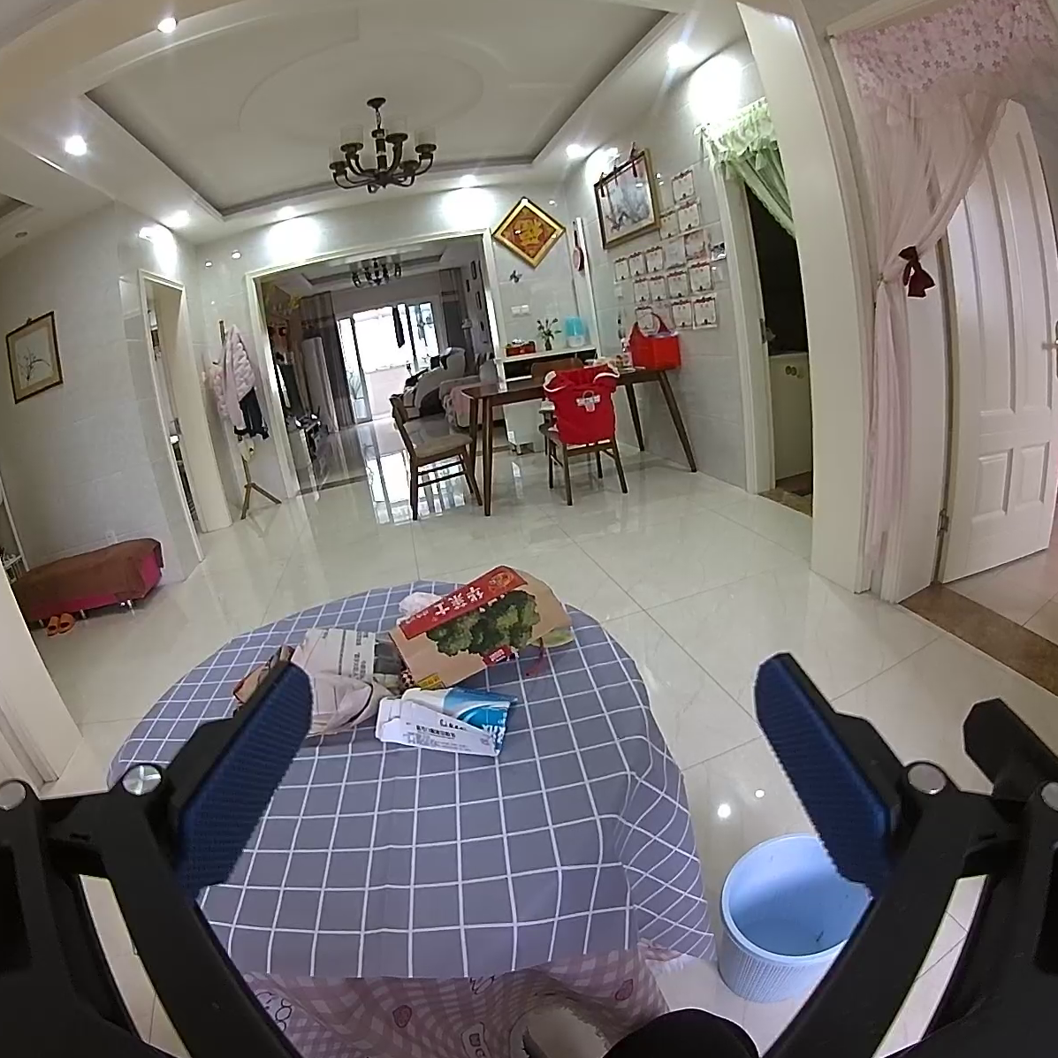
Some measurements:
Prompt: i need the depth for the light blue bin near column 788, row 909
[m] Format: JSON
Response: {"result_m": 0.666}

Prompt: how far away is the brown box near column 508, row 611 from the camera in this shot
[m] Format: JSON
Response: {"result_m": 0.545}

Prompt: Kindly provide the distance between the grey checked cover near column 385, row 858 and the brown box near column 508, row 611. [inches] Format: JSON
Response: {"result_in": 11.1}

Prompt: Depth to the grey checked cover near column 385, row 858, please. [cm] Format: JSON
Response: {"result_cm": 31.3}

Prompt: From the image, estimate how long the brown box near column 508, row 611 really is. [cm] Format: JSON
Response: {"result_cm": 16.6}

